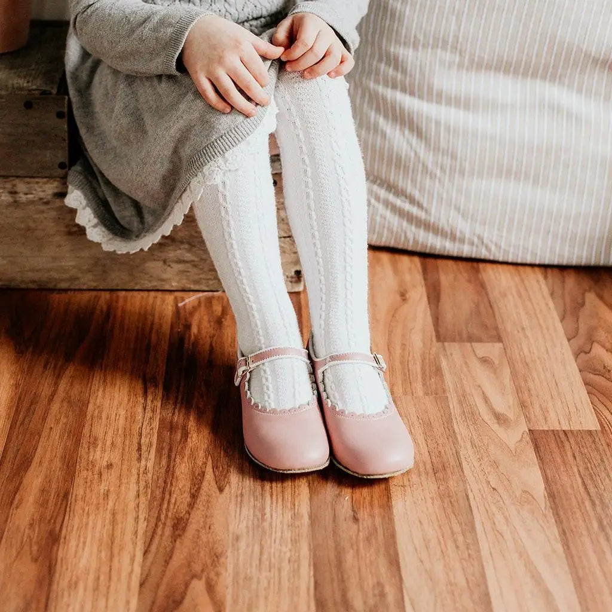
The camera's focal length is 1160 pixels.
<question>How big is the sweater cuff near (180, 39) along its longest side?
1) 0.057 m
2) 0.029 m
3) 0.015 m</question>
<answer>1) 0.057 m</answer>
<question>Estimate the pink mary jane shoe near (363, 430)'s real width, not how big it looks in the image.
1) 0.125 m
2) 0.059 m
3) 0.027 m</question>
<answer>2) 0.059 m</answer>
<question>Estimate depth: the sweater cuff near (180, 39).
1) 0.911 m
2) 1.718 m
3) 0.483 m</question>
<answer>1) 0.911 m</answer>
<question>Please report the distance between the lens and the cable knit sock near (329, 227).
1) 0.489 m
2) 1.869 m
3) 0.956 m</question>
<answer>3) 0.956 m</answer>
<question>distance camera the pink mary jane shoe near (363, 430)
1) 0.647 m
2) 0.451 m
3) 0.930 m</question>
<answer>3) 0.930 m</answer>
